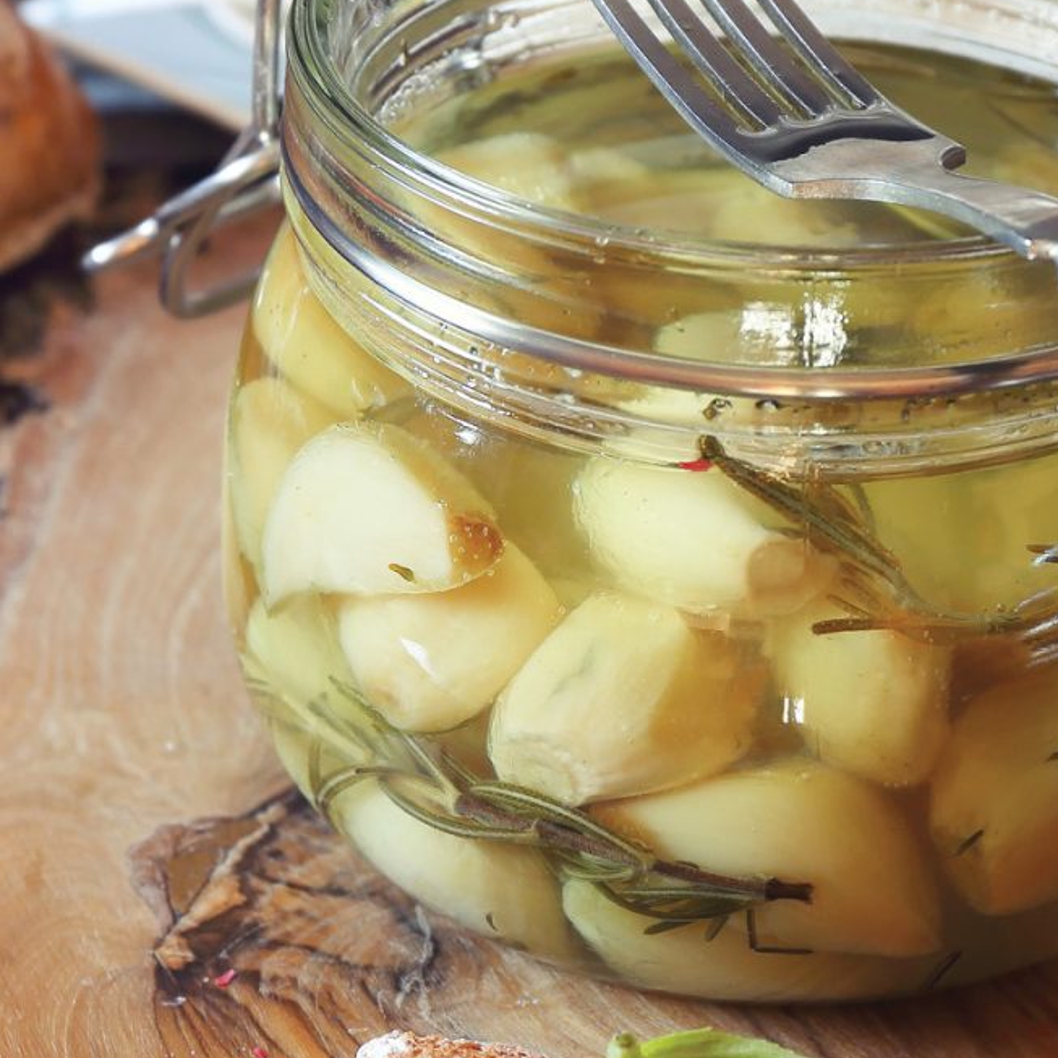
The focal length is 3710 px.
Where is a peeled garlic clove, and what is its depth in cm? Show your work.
Location: (723, 959)
Opposite edges: (574, 929), (917, 987)
Apparent size = sqrt((917 - 574)**2 + (987 - 929)**2) = 348 px
True size ~ 3.2 cm
Depth = focal length * true size / apparent size = 3710 * 3.2 / 348 = 34.1 cm
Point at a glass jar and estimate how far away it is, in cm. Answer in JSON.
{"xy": [791, 517], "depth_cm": 31.2}
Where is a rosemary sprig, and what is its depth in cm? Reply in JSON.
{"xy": [919, 614], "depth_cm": 31.5}
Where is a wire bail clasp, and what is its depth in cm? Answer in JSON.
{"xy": [266, 112], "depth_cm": 38.0}
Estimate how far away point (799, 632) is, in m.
0.31
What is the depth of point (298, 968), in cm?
35.8
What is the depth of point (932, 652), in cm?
31.6
